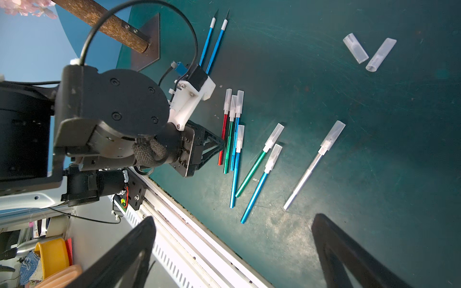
The straight-line distance between the gripper tips and the whitish protective cap seen at (276, 133) is 19.5 centimeters.
The side of the gripper that the translucent cap seen at (240, 129) is on is the right.
The distance from the camera to the translucent cap seen at (240, 129) is 30.0 centimeters.
